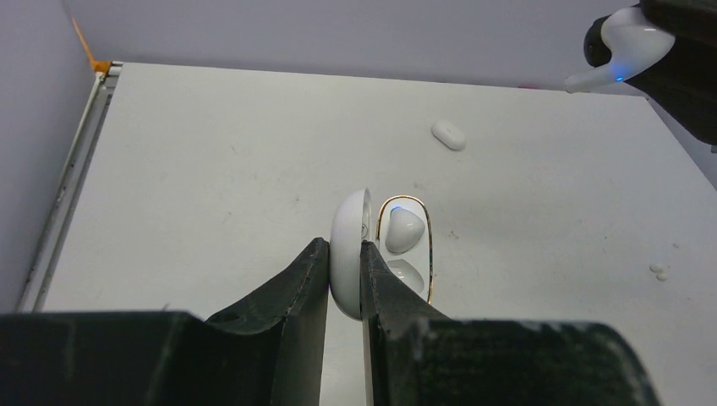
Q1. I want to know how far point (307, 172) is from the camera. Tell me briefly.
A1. Roughly 56.8 centimetres.

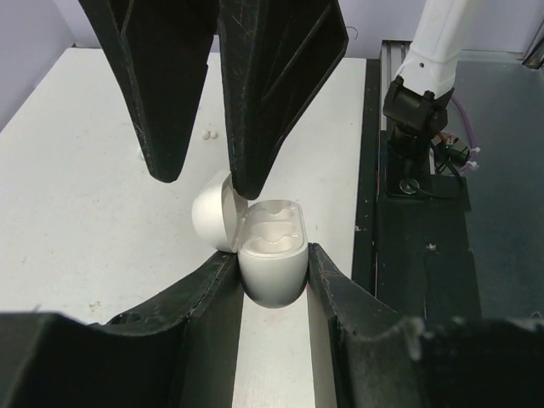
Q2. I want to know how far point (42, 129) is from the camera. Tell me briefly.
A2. Roughly 73.7 centimetres.

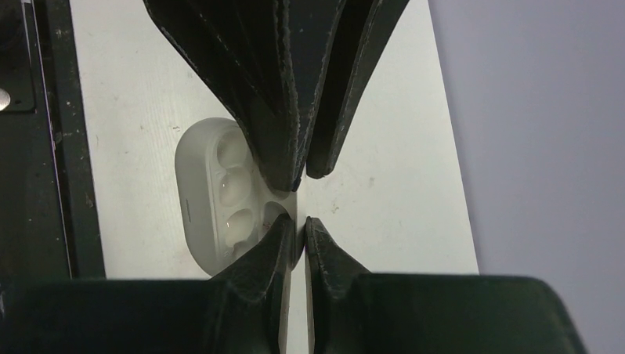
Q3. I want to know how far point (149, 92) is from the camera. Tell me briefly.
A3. Roughly 46.3 centimetres.

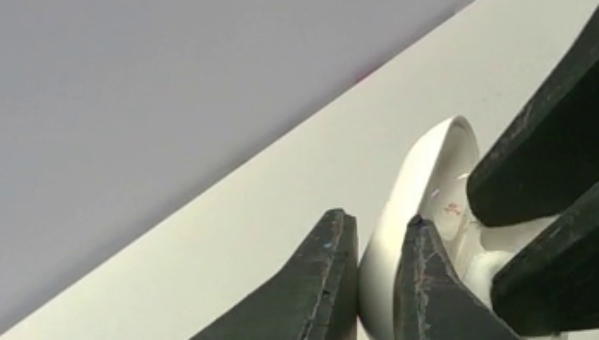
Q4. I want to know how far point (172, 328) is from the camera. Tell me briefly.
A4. Roughly 71.5 centimetres.

